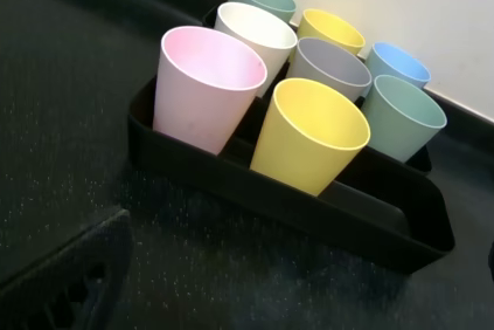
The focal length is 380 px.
Q1. If a vertical line is drawn on the image halfway between the yellow cup near (306, 158) and the pink cup near (210, 68), is the pink cup near (210, 68) to its right or left?
A1. left

Q2. To move the pink cup near (210, 68) onto the spot of the teal cup near (408, 131) by the shortest path, which way does it go in the image, left or right?
A2. right

Q3. To move the black tray near (391, 193) farther from the middle of the picture, which way would it have to go, left or right?
A3. right

Q4. Once the photo is flipped left to right, which side of the frame holds the teal cup near (408, 131), right or left?
A4. left

